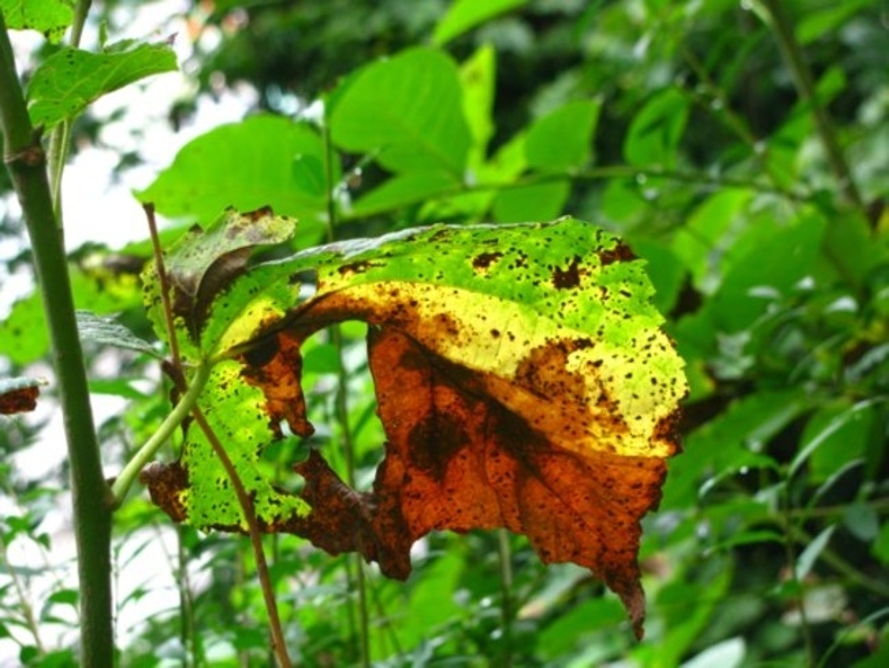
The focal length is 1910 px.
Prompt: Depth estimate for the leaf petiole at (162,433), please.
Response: 47.3cm.

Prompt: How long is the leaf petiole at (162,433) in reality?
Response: 4.1cm.

